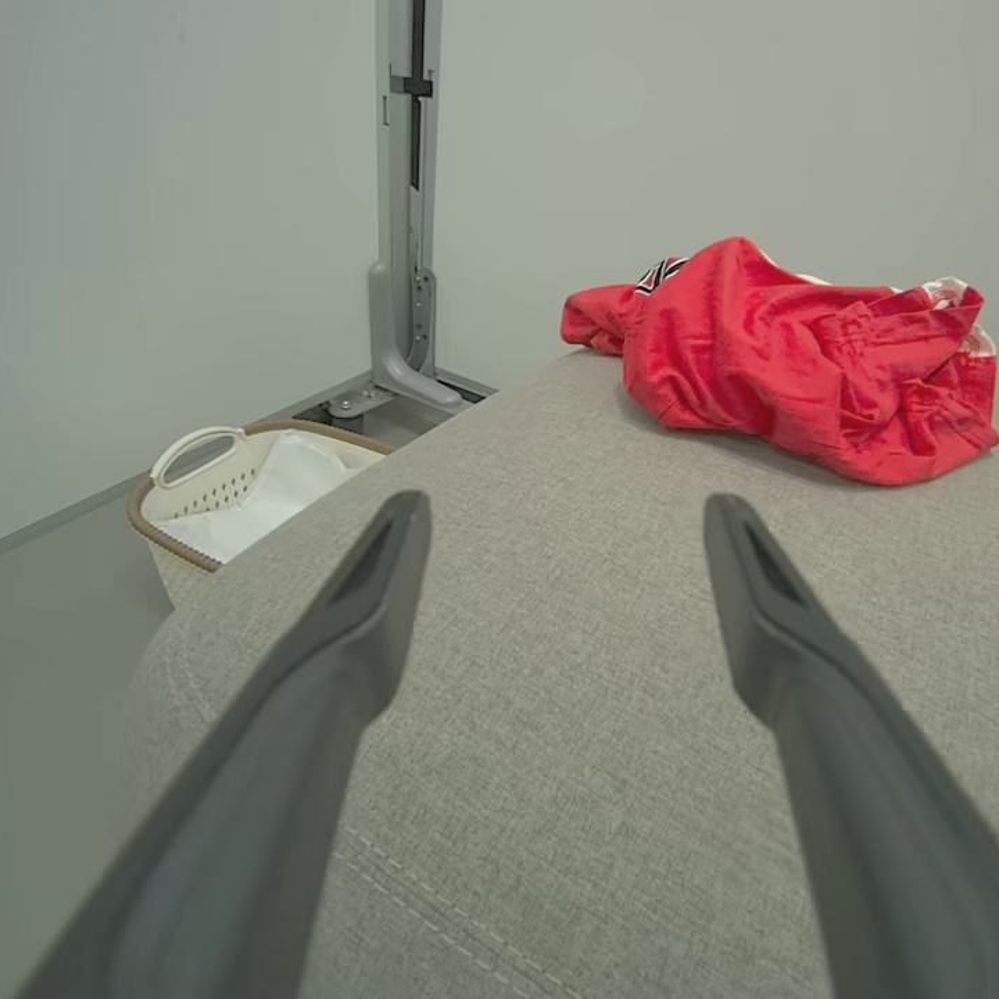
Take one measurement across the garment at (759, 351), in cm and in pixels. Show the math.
Physical size ≈ 31.0 cm
Opposite edges: (563, 313), (994, 397)
Size in the image = √((994 − 563)² + (397 − 313)²) = 439 px
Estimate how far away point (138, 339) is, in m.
0.720
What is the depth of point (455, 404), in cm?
103.5
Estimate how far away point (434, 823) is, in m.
0.222
